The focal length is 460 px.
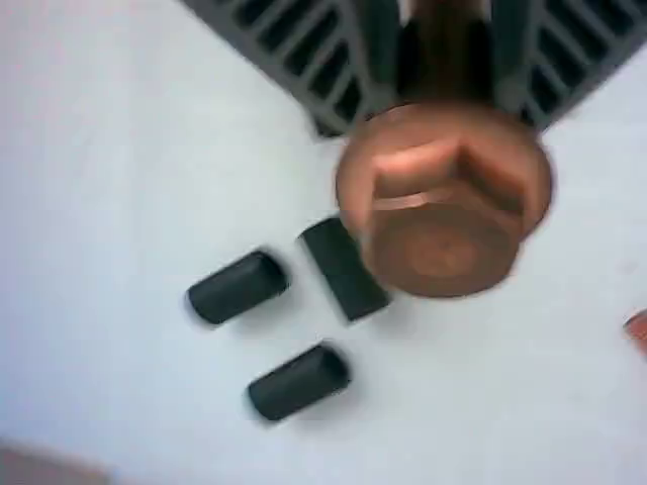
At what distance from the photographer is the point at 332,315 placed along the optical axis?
1.013 feet

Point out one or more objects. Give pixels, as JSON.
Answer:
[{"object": "copper bolt", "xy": [446, 196]}]

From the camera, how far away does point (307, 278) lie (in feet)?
1.004

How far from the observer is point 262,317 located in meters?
0.293

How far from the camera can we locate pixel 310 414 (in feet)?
0.971

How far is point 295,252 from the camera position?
0.305 metres
